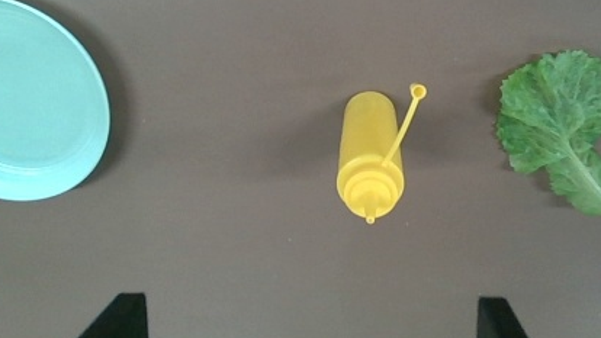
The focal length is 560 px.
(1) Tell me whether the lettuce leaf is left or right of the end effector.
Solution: Right.
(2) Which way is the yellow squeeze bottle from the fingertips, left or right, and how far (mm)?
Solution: 26 millimetres to the right.
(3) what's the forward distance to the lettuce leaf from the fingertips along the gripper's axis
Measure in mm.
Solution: 338 millimetres.
